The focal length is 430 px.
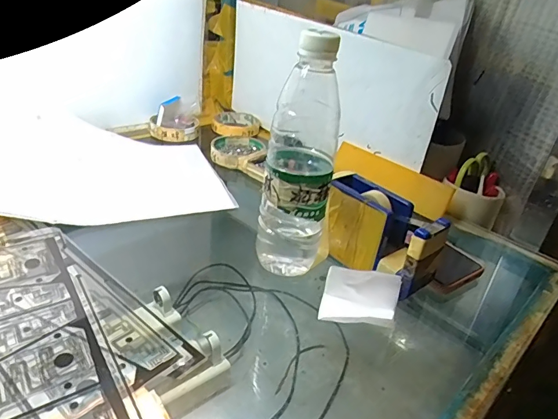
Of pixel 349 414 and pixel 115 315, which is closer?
pixel 115 315

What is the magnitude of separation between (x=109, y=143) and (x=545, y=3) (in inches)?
24.51

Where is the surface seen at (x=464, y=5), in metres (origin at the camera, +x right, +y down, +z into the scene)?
(0.272, -0.299, 0.627)

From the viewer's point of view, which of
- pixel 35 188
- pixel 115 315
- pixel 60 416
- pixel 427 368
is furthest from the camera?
pixel 427 368

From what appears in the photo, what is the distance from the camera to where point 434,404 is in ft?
1.711

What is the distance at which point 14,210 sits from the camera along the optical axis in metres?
0.446

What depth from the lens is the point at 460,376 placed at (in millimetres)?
562

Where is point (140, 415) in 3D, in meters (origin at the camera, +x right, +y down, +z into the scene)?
(-0.092, 0.136, 0.283)

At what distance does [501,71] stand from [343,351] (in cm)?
45.7

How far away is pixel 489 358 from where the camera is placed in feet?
1.214

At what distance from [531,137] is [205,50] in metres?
0.584

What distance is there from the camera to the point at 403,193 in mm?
635

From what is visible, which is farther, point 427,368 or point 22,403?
point 427,368

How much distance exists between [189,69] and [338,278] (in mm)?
543

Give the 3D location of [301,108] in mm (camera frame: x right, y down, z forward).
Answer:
(22, -96, 406)

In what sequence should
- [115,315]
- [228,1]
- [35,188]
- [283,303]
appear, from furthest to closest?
[228,1] → [283,303] → [35,188] → [115,315]

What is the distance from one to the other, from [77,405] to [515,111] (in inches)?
24.30

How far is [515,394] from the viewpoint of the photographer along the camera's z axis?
4.213ft

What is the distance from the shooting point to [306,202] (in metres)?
0.386

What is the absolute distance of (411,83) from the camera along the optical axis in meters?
0.570

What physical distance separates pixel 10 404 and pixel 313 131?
1.046 feet

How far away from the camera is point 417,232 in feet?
1.255

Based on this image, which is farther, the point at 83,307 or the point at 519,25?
the point at 519,25
